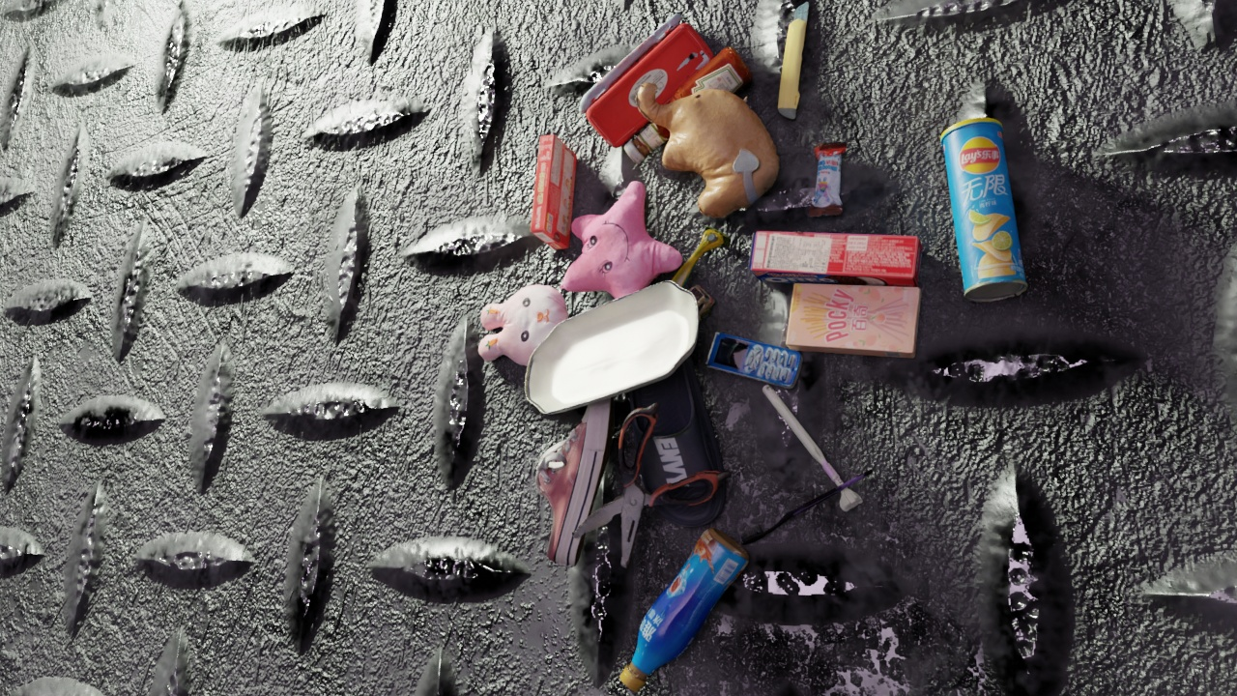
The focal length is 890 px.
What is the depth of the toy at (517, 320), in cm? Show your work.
Edges: (479, 316), (568, 316)
Actual size parallel to the image plane ≈ 12.9 cm
Size in pixels = 568 - 479 = 89 px
Depth = focal length · actual size / size in pixels = 890 · 12.9 / 89 = 129.0 cm
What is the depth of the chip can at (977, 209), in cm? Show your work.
Edges: (968, 119), (996, 301)
Actual size parallel to the image plane ≈ 22.0 cm
Size in pixels = √((996 - 968)² + (301 - 119)²) = 184 px
Depth = focal length · actual size / size in pixels = 890 · 22.0 / 184 = 106.4 cm
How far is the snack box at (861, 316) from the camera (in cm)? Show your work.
Edges: (788, 313), (918, 322)
Actual size parallel to the image plane ≈ 16.3 cm
Size in pixels = √((918 - 788)² + (322 - 313)²) = 130 px
Depth = focal length · actual size / size in pixels = 890 · 16.3 / 130 = 111.6 cm
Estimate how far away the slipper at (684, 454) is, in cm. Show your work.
Edges: (655, 383), (700, 527)
Actual size parallel to the image plane ≈ 19.5 cm
Size in pixels = √((700 - 655)² + (527 - 383)²) = 151 px
Depth = focal length · actual size / size in pixels = 890 · 19.5 / 151 = 114.9 cm
